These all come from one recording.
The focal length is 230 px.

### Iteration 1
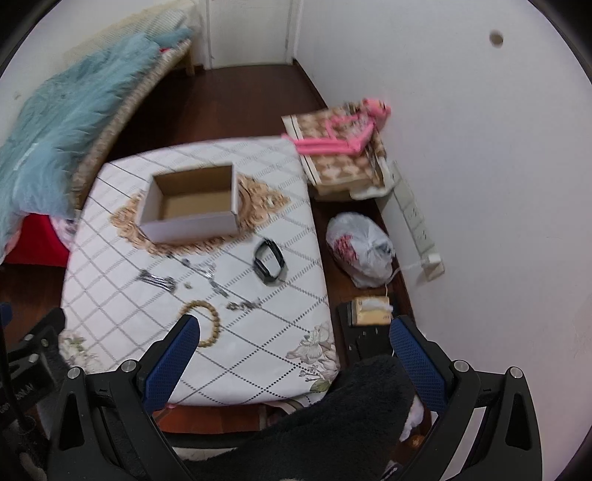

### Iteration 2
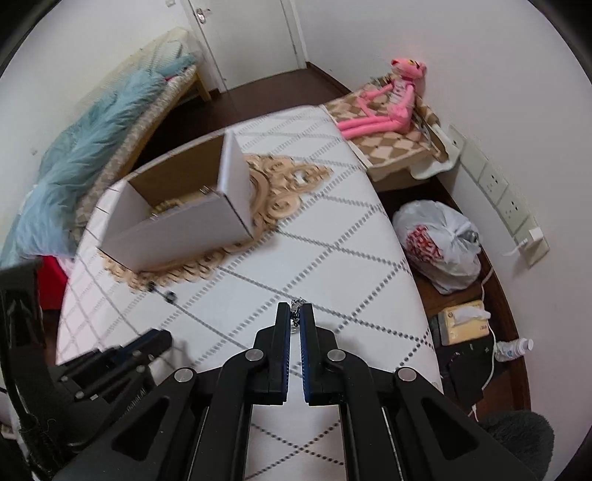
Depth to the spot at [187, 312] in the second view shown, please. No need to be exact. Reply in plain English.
Judging by eye, the spot at [187, 312] in the second view shown is 20 cm from the camera.
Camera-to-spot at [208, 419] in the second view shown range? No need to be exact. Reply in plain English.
From where the picture was taken, the spot at [208, 419] in the second view shown is about 4 cm away.
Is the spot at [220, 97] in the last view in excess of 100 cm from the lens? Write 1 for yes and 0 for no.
1
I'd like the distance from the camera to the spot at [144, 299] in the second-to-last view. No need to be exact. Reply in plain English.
The estimated depth of the spot at [144, 299] in the second-to-last view from the camera is 33 cm.
